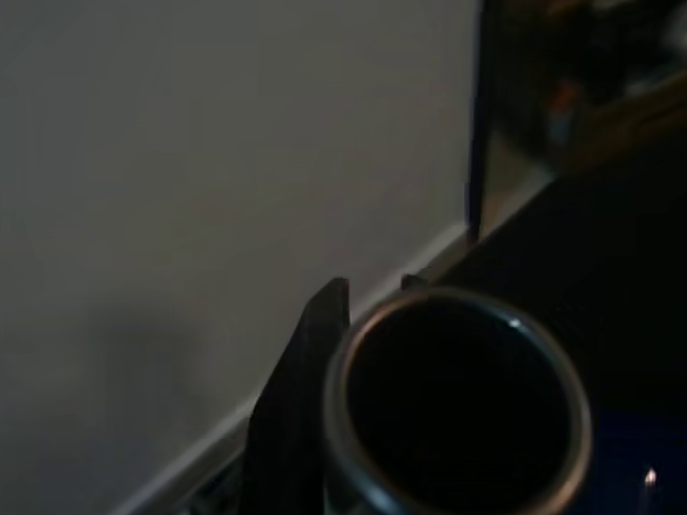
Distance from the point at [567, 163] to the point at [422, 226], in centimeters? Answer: 26.9 cm
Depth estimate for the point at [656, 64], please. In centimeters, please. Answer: 66.8 cm
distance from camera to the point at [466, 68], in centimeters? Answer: 41.1 cm
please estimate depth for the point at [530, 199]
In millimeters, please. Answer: 727 mm
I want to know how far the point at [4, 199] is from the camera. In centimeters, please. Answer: 24.0 cm
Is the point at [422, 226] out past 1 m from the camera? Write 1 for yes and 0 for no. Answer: 0
